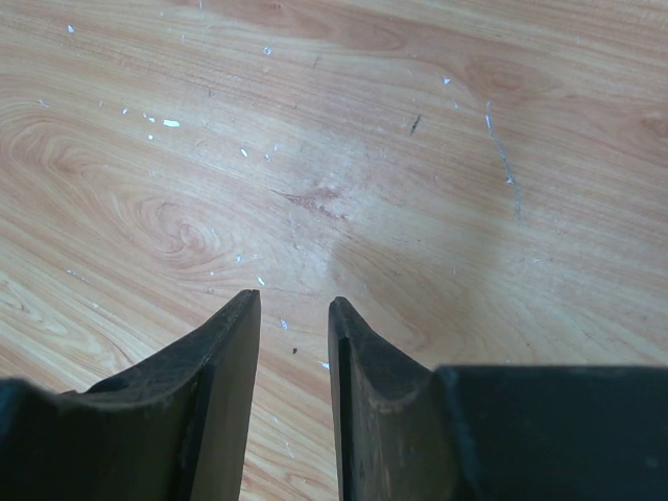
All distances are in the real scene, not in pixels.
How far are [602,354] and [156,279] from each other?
186 mm

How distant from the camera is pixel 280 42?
0.554 feet

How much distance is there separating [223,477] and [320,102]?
0.424 feet

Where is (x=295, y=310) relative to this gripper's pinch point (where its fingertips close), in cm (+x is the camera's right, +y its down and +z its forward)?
(-0.2, 0.8, 4.1)

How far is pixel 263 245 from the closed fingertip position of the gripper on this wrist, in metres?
0.05

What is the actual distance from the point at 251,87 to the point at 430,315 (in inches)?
4.47

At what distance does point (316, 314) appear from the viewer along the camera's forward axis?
0.613 ft

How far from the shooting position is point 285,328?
193 mm

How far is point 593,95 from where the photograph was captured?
0.14m

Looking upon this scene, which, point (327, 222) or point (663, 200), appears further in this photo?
point (327, 222)

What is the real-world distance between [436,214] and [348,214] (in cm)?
3.3

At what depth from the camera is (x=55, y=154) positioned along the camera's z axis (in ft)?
0.71

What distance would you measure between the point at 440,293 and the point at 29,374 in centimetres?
24.8

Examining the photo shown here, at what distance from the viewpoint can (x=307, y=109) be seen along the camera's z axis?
17.1 centimetres

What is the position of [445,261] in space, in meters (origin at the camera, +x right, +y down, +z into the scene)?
(0.040, 0.004, 0.166)

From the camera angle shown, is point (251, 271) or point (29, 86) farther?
point (29, 86)

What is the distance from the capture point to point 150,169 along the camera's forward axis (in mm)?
200

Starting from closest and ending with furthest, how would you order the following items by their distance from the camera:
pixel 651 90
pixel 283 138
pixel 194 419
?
pixel 194 419, pixel 651 90, pixel 283 138

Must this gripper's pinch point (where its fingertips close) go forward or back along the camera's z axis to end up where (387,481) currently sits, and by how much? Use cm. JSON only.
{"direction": "back", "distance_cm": 9.3}

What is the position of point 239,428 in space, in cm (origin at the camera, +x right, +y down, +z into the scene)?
(-2.4, 4.5, 11.3)

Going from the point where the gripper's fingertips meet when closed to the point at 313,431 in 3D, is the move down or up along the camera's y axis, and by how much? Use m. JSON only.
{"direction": "down", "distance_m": 0.063}

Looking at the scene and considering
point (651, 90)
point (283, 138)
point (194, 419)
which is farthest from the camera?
point (283, 138)

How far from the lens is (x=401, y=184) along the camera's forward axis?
0.17 m

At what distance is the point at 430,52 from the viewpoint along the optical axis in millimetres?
153

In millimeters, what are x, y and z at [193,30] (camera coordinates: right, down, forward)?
(-58, -90, 180)

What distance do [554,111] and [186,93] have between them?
0.462 ft
